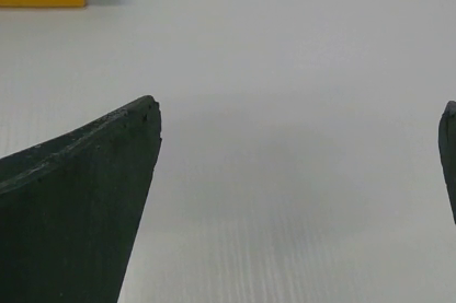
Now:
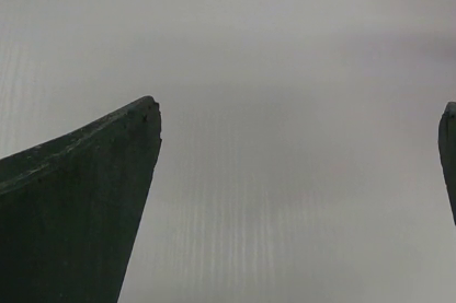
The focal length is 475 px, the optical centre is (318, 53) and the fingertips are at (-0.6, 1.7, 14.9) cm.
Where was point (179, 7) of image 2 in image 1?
[159, 67]
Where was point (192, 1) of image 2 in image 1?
[171, 59]
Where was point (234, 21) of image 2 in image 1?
[216, 70]
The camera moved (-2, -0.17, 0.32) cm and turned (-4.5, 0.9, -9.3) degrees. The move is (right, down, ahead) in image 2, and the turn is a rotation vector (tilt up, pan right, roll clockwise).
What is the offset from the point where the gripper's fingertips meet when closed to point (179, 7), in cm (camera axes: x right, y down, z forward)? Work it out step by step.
Match in image 1: (159, 67)
Lens distortion: small
Without the rotation = (159, 67) rotated by (4.5, -0.9, 9.3) degrees = (153, 3)
Disparity in x = 153 - 179 = -26 px
Pixels from centre = 153 - 318 = -165 px
Depth = (focal length * move right - pixels from centre * move ahead) / disparity = (475 * (-2) - (-165) * 0.32) / (-26) = (-950 - (-52.8)) / (-26) = -897.2 / (-26) = 34.5 cm
Right of the camera = (x - centre x) * depth / focal length = (179 - 318) * 34.5 / 475 = -10.1 cm
Down from the camera = (y - centre y) * depth / focal length = (7 - 53) * 34.5 / 475 = -3.3 cm
Offset = (right, down, depth) - fingertips = (-10.1, -3.3, 34.5) - (-0.6, 1.7, 14.9) = (-9.5, -5.0, 19.6) cm
Between the fingers? no
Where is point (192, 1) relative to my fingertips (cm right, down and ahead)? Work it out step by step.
Match in image 1: (171, 59)
Lens distortion: small
Without the rotation = (171, 59) rotated by (4.5, -0.9, 9.3) degrees = (166, -3)
Disparity in x = 166 - 192 = -26 px
Pixels from centre = 166 - 318 = -152 px
Depth = (focal length * move right - pixels from centre * move ahead) / disparity = (475 * (-2) - (-152) * 0.32) / (-26) = (-950 - (-48.64)) / (-26) = -901.36 / (-26) = 34.7 cm
Right of the camera = (x - centre x) * depth / focal length = (192 - 318) * 34.7 / 475 = -9.2 cm
Down from the camera = (y - centre y) * depth / focal length = (1 - 53) * 34.7 / 475 = -3.8 cm
Offset = (right, down, depth) - fingertips = (-9.2, -3.8, 34.7) - (-0.6, 1.7, 14.9) = (-8.6, -5.5, 19.8) cm
Between the fingers? no
